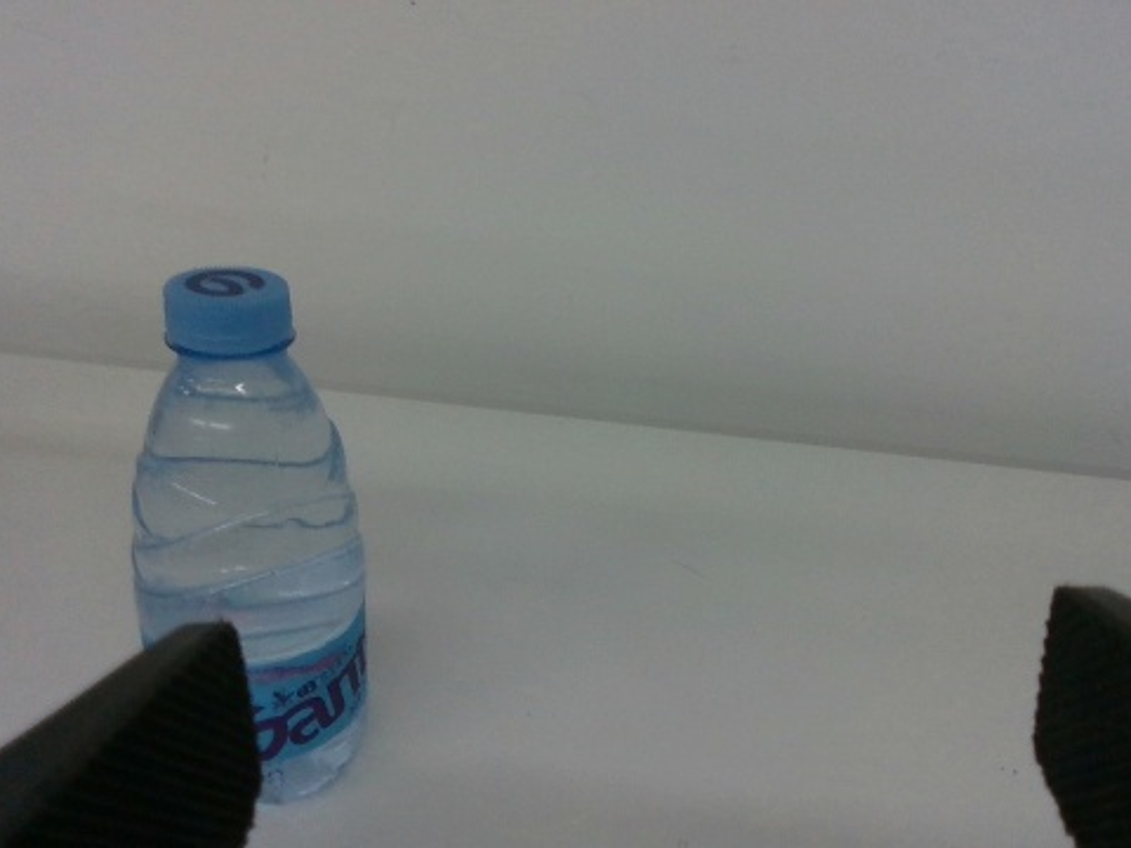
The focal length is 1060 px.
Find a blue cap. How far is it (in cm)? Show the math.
Position in the image: (227, 314)
Edge pixels: (166, 312), (290, 312)
Size in pixels = 290 - 166 = 124 px
Actual size ≈ 3.0 cm
Distance from the camera = focal length * actual size / size in pixels = 1060 * 3.0 / 124 = 25.6 cm
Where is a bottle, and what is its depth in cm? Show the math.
Position in the image: (248, 561)
Edge pixels: (135, 537), (356, 533)
Size in pixels = sqrt((356 - 135)^2 + (537 - 533)^2) = 221 px
Actual size ≈ 6.0 cm
Distance from the camera = focal length * actual size / size in pixels = 1060 * 6.0 / 221 = 28.8 cm
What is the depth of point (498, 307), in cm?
62.6
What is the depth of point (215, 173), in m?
0.605
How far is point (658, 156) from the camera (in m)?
0.580
